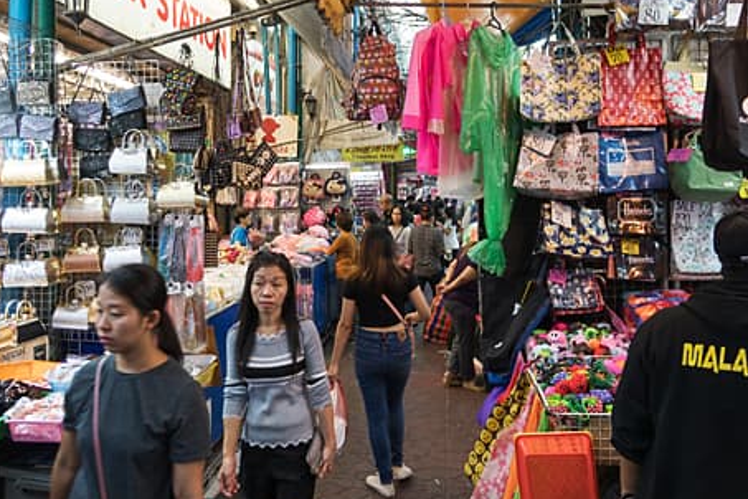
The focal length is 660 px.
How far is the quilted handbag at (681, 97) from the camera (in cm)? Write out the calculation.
Edge pixels: (684, 61), (684, 124)
Physical size ≈ 37.8 cm
Size in the image = 124 - 61 = 63 px
Distance from the camera = focal length · physical size / size in the image = 660 · 37.8 / 63 = 396.0 cm
